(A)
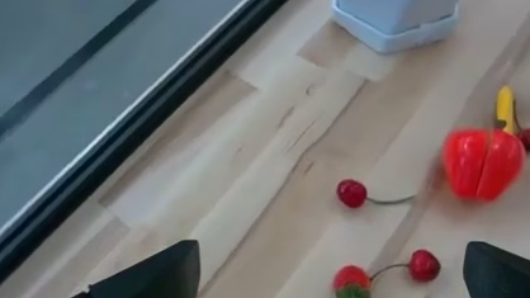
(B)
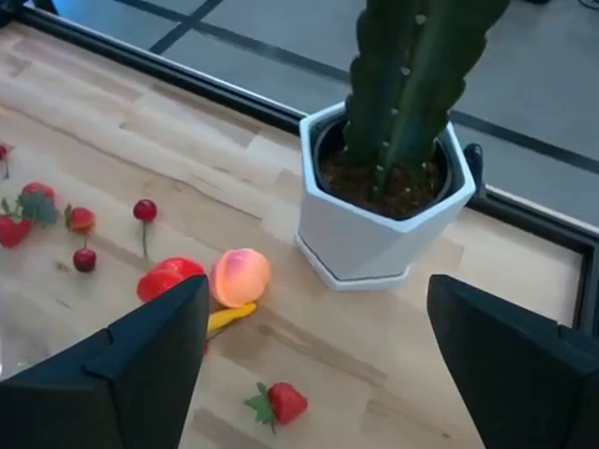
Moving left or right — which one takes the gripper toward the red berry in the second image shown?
left
